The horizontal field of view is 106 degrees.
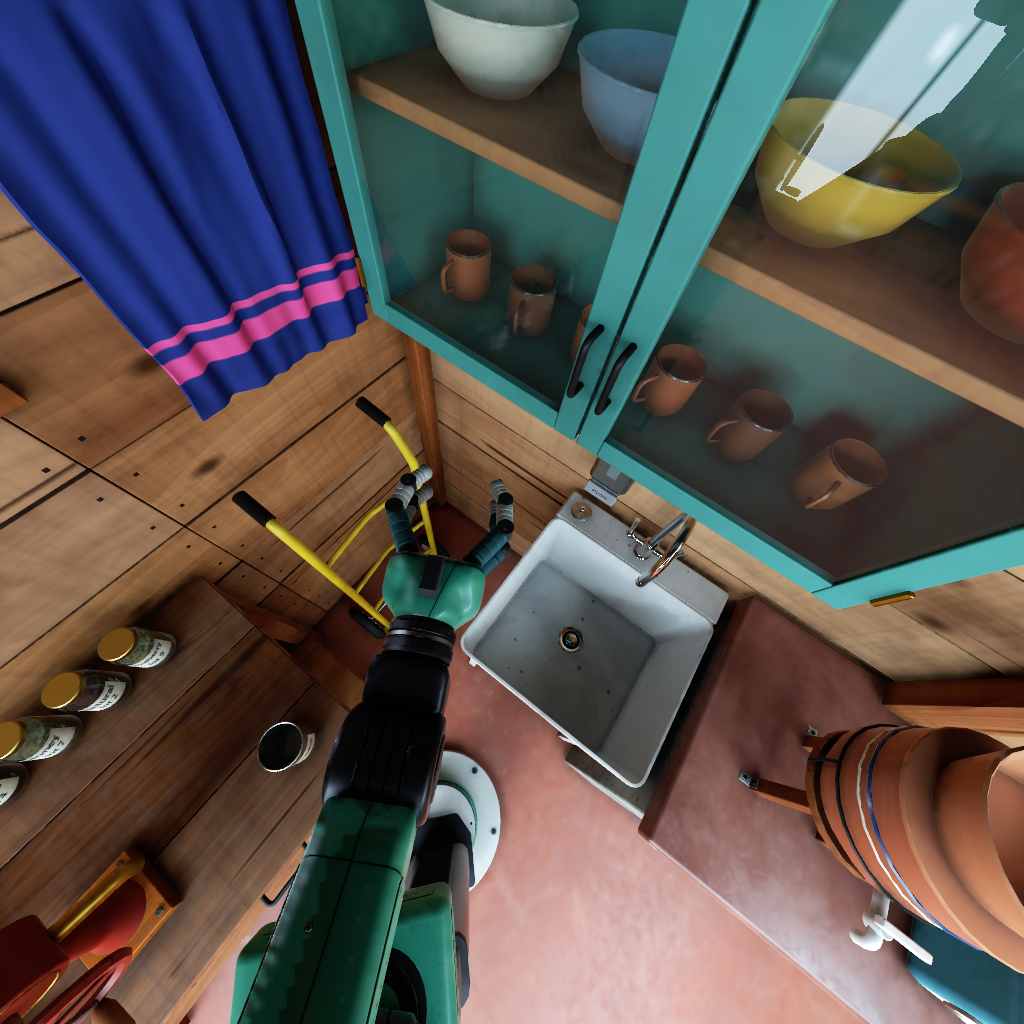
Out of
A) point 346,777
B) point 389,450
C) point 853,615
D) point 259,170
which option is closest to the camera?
point 346,777

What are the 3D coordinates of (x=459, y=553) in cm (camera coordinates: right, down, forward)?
(-27.6, 21.8, 201.3)

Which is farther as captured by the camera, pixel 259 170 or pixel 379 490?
pixel 379 490

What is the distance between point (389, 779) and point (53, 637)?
104.5 cm

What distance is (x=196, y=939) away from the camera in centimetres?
73.0

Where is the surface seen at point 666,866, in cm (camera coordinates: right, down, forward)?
(61.8, 141.7, 153.2)

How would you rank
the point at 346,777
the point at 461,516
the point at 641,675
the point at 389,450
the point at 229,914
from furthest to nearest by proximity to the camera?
the point at 461,516 > the point at 389,450 > the point at 641,675 > the point at 229,914 > the point at 346,777

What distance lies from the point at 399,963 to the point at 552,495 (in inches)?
45.10

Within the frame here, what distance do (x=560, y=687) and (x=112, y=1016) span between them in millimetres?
1049

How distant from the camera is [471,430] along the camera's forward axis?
141.3 centimetres

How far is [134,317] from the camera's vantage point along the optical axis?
543mm

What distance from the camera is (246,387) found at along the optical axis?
0.737m

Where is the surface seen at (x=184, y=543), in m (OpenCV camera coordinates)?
(-0.802, 0.077, 0.939)

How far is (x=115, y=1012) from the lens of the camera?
0.590 metres

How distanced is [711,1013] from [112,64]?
8.865 ft

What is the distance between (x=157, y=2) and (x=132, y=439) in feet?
1.980

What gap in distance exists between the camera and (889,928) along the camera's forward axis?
0.576 meters

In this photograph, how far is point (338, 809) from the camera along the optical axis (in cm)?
24.3

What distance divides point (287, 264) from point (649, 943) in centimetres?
235.1

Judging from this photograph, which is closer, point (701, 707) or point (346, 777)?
point (346, 777)

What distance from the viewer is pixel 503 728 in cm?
168.5

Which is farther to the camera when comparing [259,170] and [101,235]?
[259,170]

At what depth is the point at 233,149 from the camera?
0.515 meters
